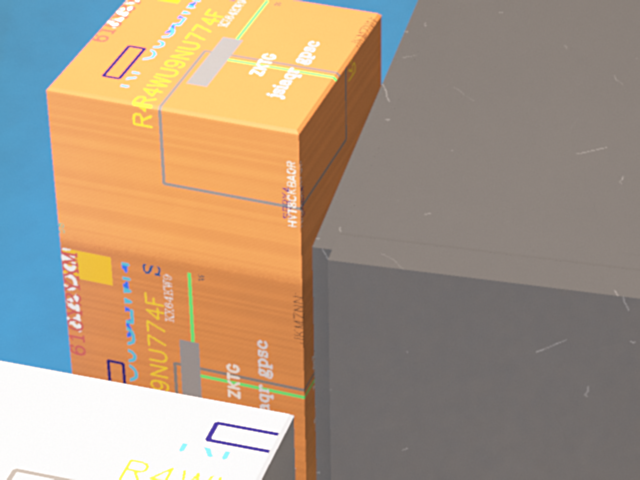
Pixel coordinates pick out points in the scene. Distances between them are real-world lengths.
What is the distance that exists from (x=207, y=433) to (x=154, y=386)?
174mm

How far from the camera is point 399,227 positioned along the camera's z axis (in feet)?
1.267

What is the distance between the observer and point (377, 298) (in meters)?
0.380

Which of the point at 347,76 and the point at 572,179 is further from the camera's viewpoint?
the point at 347,76

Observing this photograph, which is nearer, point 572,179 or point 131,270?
point 572,179

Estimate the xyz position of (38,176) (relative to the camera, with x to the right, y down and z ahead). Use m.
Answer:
(-0.310, -0.070, 2.584)

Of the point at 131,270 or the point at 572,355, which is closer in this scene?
the point at 572,355

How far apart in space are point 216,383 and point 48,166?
197.8 cm

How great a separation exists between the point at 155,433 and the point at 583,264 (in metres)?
0.135

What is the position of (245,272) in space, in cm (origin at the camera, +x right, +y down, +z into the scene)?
(-2.0, 0.9, 62.1)

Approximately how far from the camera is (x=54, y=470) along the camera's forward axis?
0.472 m

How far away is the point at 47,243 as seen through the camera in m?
2.474

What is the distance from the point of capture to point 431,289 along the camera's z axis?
1.234 feet

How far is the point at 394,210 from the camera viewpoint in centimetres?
39.0

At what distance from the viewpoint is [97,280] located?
2.100 ft

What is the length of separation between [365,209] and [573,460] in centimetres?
5.4

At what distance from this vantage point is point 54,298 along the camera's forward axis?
2391 mm

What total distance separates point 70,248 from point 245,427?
0.167 m

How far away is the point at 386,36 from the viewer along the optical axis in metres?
2.836

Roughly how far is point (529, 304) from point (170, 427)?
5.14 inches

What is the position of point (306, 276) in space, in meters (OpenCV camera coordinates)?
(-0.004, 0.010, 0.619)
